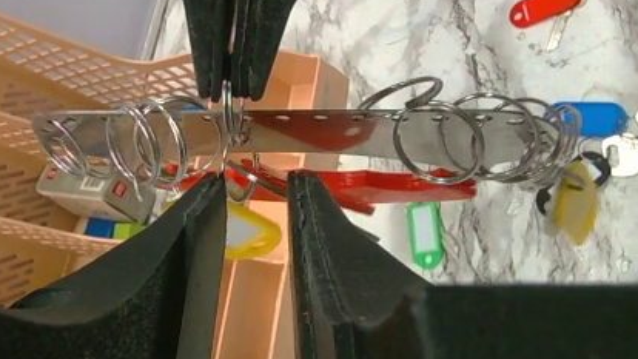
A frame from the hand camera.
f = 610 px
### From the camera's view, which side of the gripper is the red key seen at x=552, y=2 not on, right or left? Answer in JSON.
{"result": "left"}

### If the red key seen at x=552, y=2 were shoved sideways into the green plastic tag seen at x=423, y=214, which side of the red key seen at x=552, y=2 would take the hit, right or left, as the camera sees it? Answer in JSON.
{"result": "left"}

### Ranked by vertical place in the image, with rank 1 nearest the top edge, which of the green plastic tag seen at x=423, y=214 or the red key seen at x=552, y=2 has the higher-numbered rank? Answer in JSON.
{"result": "the green plastic tag"}

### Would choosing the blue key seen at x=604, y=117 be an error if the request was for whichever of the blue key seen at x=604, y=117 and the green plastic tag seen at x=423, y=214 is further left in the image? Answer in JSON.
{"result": "yes"}

